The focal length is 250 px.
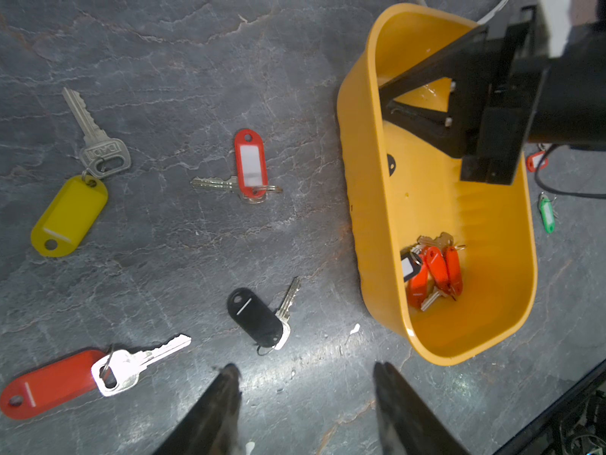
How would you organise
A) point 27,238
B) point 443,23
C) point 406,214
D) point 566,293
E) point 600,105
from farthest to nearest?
point 566,293, point 406,214, point 443,23, point 27,238, point 600,105

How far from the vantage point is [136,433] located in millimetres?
160

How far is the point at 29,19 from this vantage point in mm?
151

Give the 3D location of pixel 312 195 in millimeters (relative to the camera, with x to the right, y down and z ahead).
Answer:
(8, -25, 216)

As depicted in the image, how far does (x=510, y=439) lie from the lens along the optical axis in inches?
12.00

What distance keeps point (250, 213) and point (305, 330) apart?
0.324 feet

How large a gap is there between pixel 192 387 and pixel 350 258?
14.9cm

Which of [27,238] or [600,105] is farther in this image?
[27,238]

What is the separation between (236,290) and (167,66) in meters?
0.154

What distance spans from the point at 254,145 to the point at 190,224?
0.072m

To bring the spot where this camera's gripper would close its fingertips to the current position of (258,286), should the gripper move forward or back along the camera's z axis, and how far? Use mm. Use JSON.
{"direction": "forward", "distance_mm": 99}

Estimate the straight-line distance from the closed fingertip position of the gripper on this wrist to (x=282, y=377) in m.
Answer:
0.119

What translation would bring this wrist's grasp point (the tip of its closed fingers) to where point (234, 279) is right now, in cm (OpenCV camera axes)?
(-5.2, -1.5, 9.3)

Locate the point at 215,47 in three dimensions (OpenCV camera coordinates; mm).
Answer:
(-65, -125, 191)

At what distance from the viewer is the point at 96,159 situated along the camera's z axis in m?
0.156

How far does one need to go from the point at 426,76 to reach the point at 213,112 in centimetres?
14.9

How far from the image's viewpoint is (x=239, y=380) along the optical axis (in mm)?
185

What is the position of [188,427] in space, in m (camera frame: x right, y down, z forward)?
(-0.029, 0.048, 0.064)

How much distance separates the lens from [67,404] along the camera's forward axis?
148 millimetres

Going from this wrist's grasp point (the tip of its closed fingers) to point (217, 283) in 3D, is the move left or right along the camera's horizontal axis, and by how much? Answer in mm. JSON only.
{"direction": "left", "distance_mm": 63}

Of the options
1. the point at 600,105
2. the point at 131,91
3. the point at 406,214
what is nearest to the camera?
the point at 600,105

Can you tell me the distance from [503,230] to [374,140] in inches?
7.04

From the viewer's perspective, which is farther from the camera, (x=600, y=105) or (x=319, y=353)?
(x=319, y=353)

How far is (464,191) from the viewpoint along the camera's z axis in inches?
10.69

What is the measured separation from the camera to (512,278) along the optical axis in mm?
242

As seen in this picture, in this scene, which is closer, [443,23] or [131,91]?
[131,91]

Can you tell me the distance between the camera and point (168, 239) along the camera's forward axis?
0.565 ft
